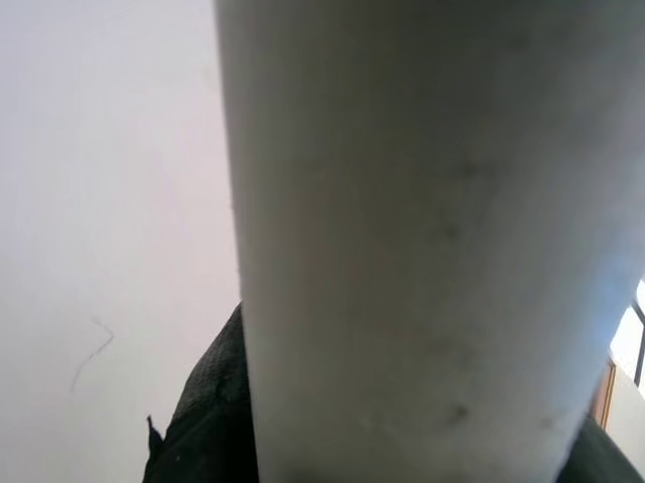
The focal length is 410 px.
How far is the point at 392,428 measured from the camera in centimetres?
6.3

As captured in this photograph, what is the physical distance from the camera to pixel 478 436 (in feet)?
0.202

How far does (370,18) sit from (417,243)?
2.7 cm

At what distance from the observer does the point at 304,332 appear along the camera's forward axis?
2.40 inches

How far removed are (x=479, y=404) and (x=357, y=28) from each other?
0.175 ft

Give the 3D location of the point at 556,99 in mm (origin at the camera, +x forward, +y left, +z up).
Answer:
(47, -27, 17)

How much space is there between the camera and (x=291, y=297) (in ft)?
0.198

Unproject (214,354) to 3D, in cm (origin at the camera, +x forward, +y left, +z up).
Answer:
(7.2, 1.9, -1.9)

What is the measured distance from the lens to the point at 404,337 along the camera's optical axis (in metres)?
0.057

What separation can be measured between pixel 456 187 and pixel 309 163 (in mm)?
18

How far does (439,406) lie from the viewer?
0.198 feet

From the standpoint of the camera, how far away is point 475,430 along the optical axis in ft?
0.201

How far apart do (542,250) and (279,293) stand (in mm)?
37

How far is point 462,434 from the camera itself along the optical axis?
6.2cm

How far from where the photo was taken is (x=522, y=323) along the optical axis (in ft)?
0.183

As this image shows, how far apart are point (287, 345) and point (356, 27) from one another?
4.5cm

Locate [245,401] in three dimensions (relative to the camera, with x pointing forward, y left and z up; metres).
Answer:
(0.068, 0.013, -0.027)

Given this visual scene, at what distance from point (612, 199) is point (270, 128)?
0.148ft
